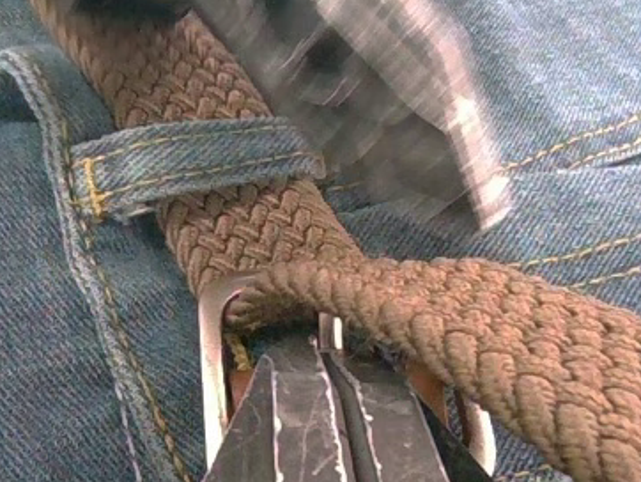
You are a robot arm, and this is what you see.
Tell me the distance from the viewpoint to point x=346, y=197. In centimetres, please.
Around 14.2cm.
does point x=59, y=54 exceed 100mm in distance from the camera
Yes.
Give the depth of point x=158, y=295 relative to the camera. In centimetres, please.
Maybe 12.2cm.
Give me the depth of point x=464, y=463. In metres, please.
0.071m, roughly.
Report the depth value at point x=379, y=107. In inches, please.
Around 3.9in.
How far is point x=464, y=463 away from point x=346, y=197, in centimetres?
I get 7.8cm.
